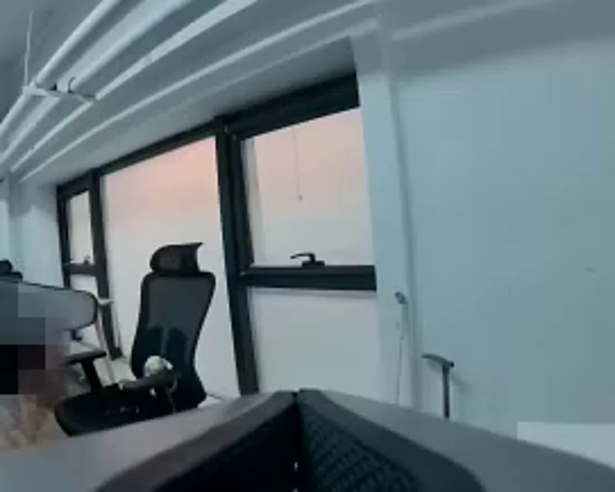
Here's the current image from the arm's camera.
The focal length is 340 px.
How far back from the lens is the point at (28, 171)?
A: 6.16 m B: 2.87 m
B
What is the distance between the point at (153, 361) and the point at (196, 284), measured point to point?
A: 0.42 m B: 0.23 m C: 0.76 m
A
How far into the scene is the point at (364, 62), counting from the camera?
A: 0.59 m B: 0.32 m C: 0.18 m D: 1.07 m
D
